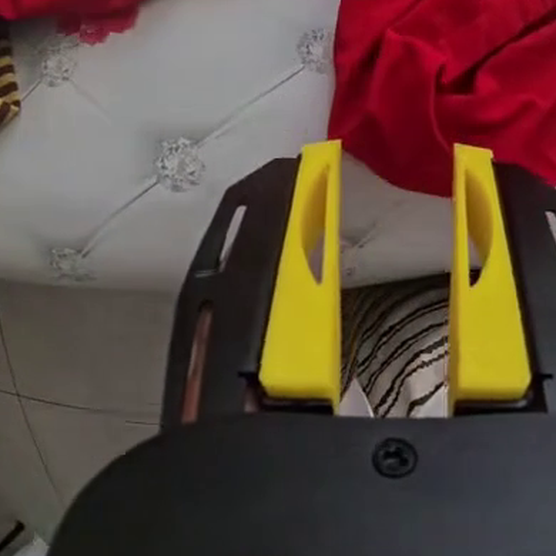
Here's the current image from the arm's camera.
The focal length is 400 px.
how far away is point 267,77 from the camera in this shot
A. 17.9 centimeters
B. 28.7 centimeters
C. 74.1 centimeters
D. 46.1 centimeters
B

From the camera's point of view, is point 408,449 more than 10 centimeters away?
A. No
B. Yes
A

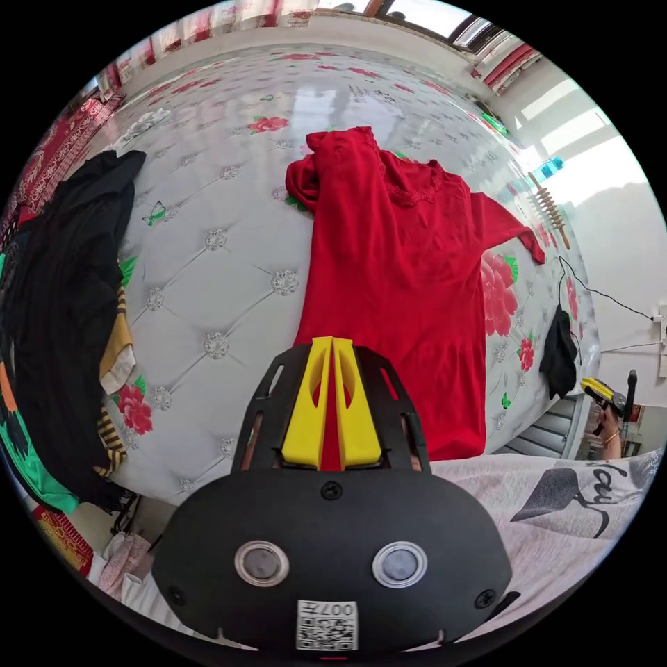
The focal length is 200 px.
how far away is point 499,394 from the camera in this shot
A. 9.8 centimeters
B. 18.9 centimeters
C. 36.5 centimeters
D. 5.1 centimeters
C

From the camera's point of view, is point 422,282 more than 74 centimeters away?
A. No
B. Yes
A

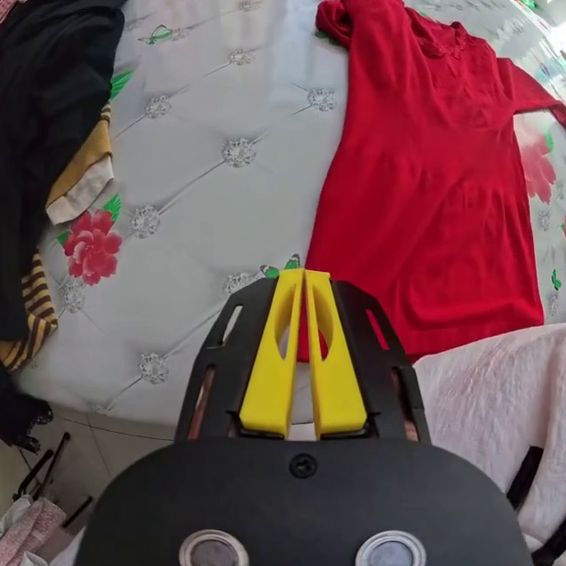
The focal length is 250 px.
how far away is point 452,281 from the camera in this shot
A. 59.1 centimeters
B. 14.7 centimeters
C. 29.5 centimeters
C

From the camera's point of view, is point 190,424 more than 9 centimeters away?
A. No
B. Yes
A

